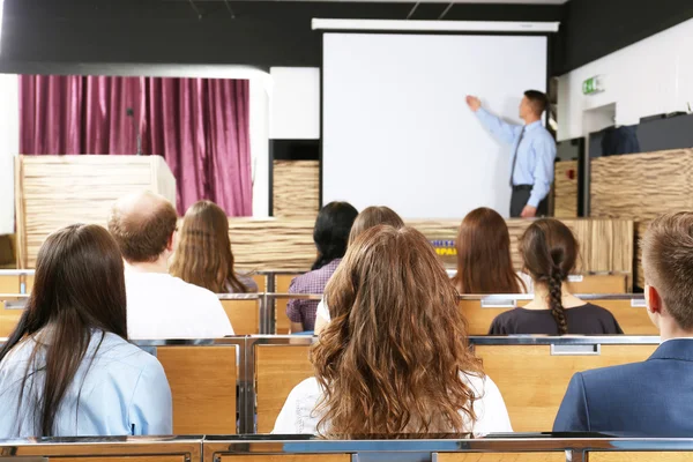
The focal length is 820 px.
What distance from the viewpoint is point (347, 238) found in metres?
3.66

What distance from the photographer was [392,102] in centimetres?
767

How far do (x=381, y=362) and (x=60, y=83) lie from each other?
33.1 ft

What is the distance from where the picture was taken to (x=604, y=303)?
3219 mm

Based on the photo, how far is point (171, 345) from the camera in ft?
6.87

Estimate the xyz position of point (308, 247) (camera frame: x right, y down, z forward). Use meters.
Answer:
(-0.28, 0.12, 6.00)

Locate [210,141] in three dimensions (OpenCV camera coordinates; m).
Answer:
(-1.78, -1.18, 10.74)

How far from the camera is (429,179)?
765cm

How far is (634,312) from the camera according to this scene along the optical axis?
3305 mm

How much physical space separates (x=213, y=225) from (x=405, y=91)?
446cm

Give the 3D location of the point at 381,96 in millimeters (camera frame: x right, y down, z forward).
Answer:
(330, -1261, 7664)

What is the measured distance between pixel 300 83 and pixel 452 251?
113 inches

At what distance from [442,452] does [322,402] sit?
38cm

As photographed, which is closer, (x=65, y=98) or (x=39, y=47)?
(x=39, y=47)

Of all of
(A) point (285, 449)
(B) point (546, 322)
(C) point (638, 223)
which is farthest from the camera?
(C) point (638, 223)

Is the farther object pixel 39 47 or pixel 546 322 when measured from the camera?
pixel 39 47

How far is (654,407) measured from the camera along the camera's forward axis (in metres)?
1.39

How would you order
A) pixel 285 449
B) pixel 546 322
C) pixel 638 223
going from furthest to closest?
1. pixel 638 223
2. pixel 546 322
3. pixel 285 449

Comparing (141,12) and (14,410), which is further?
(141,12)

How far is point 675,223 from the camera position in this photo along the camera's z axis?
141 cm

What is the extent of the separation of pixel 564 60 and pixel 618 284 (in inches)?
168

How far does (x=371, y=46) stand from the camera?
299 inches

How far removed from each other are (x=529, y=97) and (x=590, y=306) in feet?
15.5
